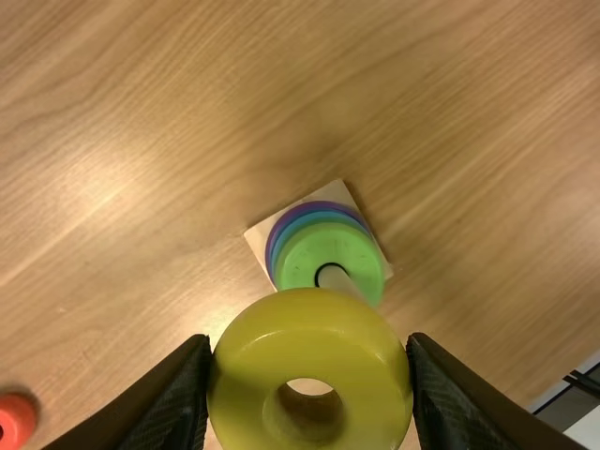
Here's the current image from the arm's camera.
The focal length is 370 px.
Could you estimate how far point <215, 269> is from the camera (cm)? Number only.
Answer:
29.1
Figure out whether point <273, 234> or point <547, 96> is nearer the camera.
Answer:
point <273, 234>
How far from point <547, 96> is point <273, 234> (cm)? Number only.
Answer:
25.1
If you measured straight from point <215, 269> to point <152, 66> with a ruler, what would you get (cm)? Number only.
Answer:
16.7
